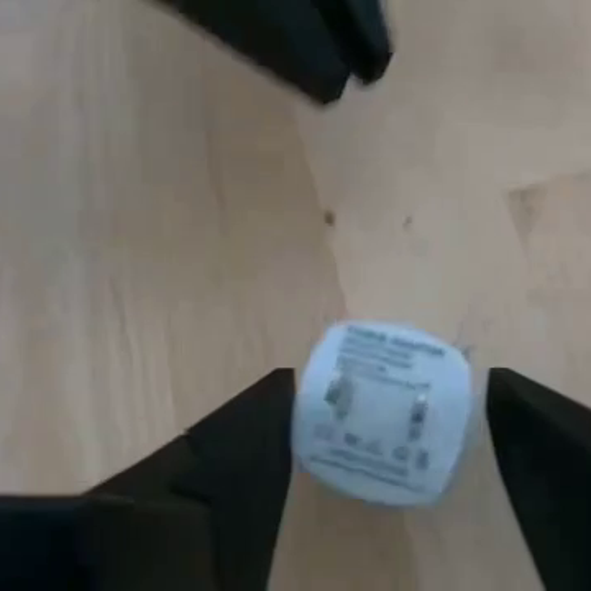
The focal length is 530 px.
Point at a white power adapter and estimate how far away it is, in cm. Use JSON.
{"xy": [386, 401], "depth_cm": 8.8}
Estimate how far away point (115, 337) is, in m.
0.136
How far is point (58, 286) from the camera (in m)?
0.143
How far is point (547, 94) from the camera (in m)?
0.146
